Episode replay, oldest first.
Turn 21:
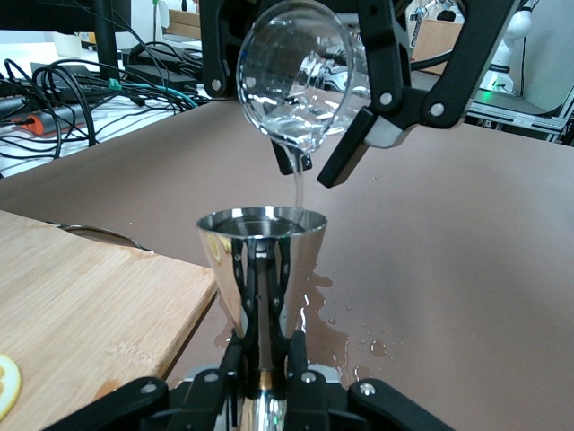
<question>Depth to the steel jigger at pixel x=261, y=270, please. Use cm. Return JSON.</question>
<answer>{"answer_cm": 10.6}</answer>
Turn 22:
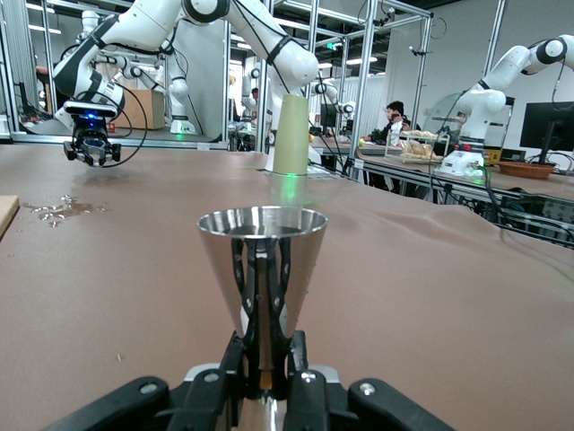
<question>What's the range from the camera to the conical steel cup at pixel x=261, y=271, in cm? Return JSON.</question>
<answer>{"answer_cm": 10.7}</answer>
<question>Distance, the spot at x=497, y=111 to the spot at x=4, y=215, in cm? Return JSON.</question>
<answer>{"answer_cm": 177.6}</answer>
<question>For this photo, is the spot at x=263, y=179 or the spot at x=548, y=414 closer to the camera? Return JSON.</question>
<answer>{"answer": "spot at x=548, y=414"}</answer>
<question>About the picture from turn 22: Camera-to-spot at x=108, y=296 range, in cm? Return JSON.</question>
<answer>{"answer_cm": 35.5}</answer>
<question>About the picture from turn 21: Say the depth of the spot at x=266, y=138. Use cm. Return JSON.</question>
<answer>{"answer_cm": 67.5}</answer>
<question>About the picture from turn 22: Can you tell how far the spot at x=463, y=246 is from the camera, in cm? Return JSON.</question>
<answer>{"answer_cm": 59.7}</answer>
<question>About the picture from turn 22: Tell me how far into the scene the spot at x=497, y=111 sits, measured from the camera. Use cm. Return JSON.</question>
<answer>{"answer_cm": 155.2}</answer>
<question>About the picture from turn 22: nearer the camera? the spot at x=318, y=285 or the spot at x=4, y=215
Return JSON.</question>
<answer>{"answer": "spot at x=318, y=285"}</answer>
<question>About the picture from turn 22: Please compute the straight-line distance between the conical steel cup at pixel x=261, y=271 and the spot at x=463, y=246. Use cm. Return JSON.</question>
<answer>{"answer_cm": 58.0}</answer>
